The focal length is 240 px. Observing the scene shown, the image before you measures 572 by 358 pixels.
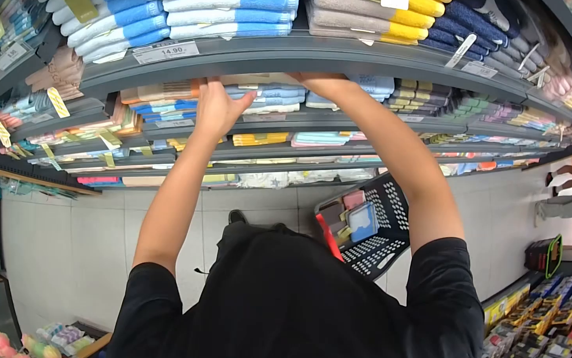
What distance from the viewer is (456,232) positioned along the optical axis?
0.263 meters

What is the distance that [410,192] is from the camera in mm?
335

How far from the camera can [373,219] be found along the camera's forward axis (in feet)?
4.755

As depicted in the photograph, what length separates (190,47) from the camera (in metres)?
0.279

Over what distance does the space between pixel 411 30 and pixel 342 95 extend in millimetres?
166

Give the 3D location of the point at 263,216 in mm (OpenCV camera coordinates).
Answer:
(-146, 248, 1600)

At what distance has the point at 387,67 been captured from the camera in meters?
0.454

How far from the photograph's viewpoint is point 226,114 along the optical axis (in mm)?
387

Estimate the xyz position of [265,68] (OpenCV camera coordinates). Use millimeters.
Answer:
(-39, -218, 443)

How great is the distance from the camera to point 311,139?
2.565 feet

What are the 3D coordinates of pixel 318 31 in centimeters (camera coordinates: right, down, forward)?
(5.1, -21.5, 30.5)

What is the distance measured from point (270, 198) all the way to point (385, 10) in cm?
149.8

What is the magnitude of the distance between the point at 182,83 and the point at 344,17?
331mm

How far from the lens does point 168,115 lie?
538 millimetres

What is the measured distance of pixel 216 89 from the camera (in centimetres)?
37.6
